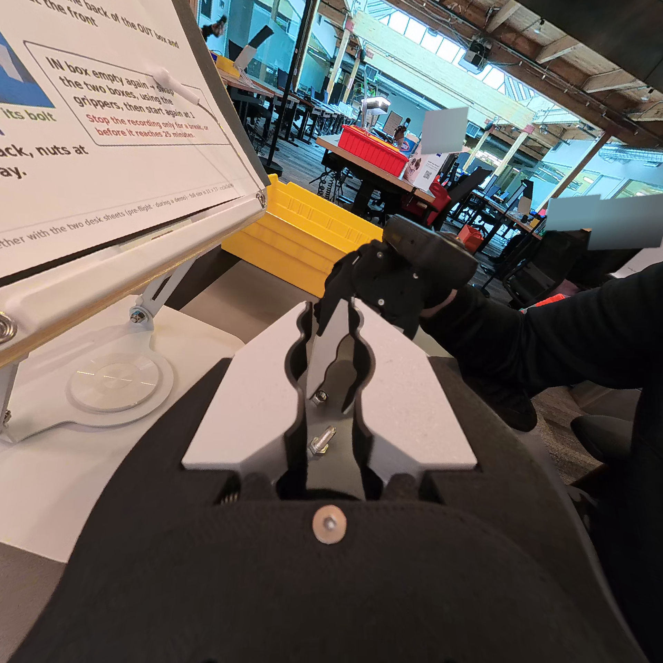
How far back from the lens is the surface at (49, 276)?
a) 57 millimeters
b) 92 millimeters
c) 148 millimeters
d) 238 millimeters
b) 92 millimeters
Is it the case that the surface at (605, 500) is closer to the camera than the surface at (162, 11)?
a) Yes
b) No
b) No
Tell me how far it is between the surface at (605, 500) and the surface at (49, 276).
a) 926 millimeters
b) 569 millimeters
b) 569 millimeters
How much further from the camera does the surface at (512, 213) appear to be than the surface at (238, 606)?
a) 7969 millimeters
b) 15377 millimeters
c) 29669 millimeters
d) 4130 millimeters
d) 4130 millimeters
Estimate depth: the surface at (30, 410).
a) 323 millimeters
b) 498 millimeters
c) 209 millimeters
c) 209 millimeters
